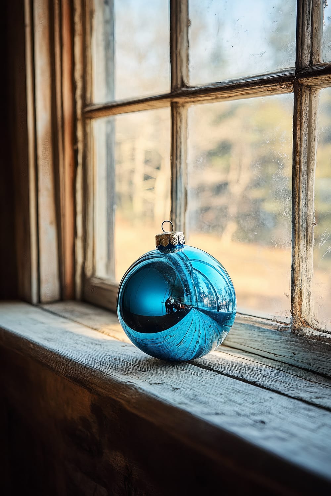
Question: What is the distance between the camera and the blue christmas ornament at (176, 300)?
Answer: 45.2 cm

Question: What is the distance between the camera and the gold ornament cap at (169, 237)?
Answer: 47.5 cm

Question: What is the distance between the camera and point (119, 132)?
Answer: 62.5 cm

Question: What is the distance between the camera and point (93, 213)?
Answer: 65.6 cm

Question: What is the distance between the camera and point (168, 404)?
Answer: 42.2 cm

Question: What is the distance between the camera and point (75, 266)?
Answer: 67.1 cm

